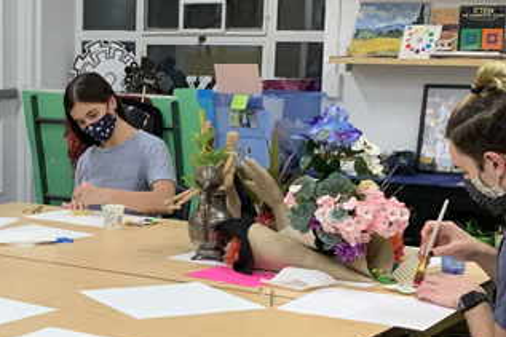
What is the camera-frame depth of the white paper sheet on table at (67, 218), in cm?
413.7
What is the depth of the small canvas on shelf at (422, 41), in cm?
571.5
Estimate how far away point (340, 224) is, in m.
2.871
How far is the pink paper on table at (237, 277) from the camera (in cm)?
306.1
